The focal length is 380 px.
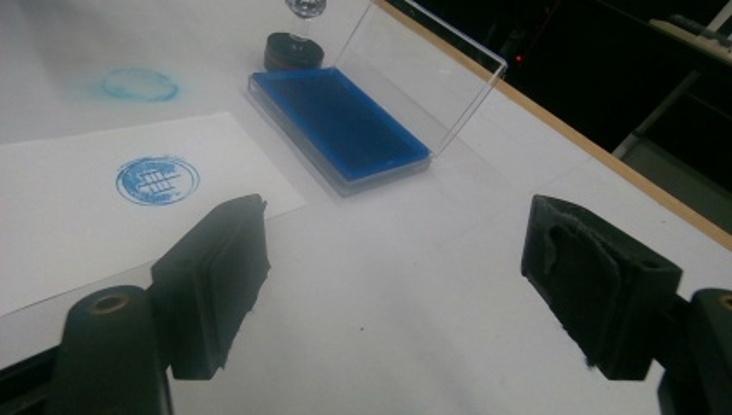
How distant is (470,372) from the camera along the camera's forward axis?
187mm

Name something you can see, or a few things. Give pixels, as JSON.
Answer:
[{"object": "clear lid", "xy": [432, 73]}]

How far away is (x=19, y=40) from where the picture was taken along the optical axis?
10.60 inches

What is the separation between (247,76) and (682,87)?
1566 mm

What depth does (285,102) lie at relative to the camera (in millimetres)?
286

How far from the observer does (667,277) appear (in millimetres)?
64

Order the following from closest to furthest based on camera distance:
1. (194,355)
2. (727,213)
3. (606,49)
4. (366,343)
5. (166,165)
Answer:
(194,355), (366,343), (166,165), (727,213), (606,49)

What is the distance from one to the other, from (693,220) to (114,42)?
1.951 feet

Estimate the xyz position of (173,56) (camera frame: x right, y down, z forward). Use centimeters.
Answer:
(-16.1, -12.6, 31.3)

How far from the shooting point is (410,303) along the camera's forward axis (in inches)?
8.10

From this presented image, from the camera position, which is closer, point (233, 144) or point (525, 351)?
point (525, 351)

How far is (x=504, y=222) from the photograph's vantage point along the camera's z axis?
0.28 m

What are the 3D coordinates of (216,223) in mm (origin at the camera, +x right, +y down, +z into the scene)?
(-32, 4, 80)

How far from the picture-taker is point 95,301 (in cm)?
6.3

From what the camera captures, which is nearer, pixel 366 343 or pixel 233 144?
pixel 366 343

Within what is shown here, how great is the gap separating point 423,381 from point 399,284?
0.176ft

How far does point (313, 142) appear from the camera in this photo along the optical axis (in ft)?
0.85

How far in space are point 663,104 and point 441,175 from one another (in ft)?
4.88
